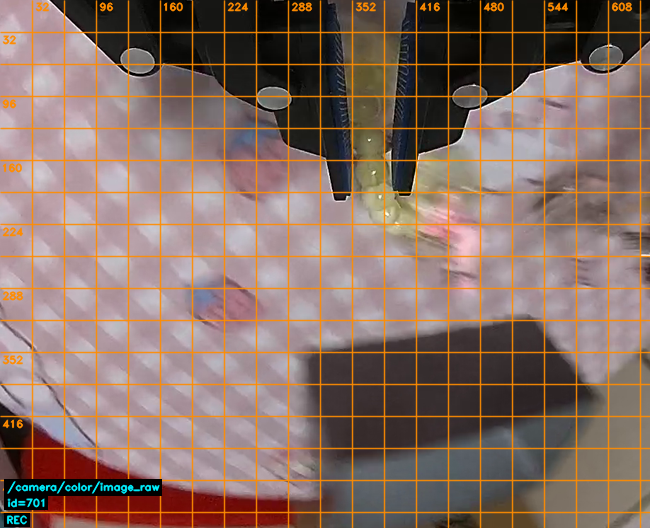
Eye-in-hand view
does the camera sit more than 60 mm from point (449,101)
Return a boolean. True
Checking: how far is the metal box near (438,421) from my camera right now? Approx. 177 mm
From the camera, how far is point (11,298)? Approx. 162 mm
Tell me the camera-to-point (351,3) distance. Approx. 133 mm
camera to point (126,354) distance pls Approx. 192 mm
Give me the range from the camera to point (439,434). Approx. 171 mm
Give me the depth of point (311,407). Approx. 200 mm
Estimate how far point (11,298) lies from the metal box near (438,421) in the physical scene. Approx. 201 mm
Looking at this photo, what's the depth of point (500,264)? Approx. 212 mm
